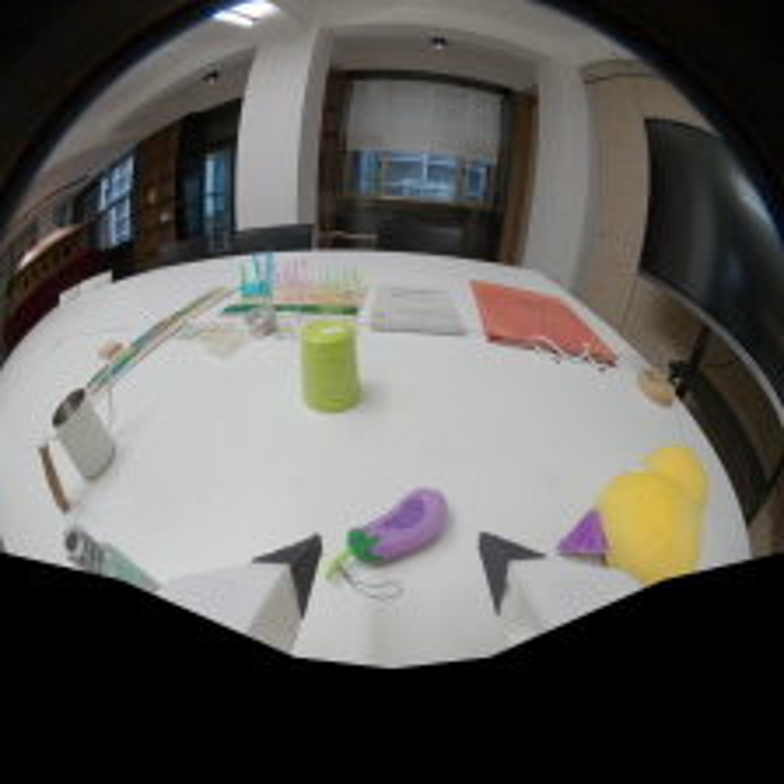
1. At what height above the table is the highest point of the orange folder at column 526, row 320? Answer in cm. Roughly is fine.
It reaches 2 centimeters.
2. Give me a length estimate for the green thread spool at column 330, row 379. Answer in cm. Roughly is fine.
Best guess, 10 centimeters.
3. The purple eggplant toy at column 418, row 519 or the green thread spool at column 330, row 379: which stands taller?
It's the green thread spool.
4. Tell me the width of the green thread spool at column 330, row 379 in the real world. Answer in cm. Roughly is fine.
Looks like 6 centimeters.
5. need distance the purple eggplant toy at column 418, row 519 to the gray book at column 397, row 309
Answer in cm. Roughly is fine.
Roughly 45 centimeters in a straight line.
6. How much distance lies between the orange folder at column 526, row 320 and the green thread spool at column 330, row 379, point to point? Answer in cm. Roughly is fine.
Just about 47 centimeters.
